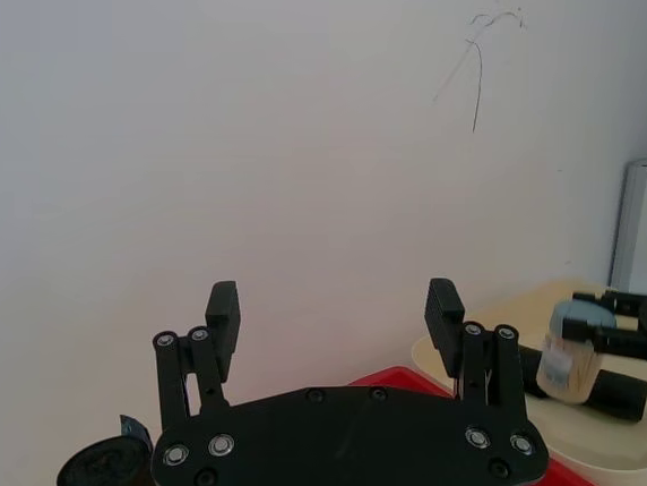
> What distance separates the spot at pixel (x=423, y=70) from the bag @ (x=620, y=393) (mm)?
Just about 395 mm.
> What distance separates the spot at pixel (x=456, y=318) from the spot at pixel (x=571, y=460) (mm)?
Just about 253 mm.
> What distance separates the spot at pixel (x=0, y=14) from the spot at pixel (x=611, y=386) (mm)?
Just about 610 mm.
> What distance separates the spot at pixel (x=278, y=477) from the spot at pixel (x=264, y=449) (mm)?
Just about 8 mm.
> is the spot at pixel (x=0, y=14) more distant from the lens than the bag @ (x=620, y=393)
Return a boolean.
False
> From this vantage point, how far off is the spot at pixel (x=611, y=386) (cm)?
Looks like 44.9 cm.
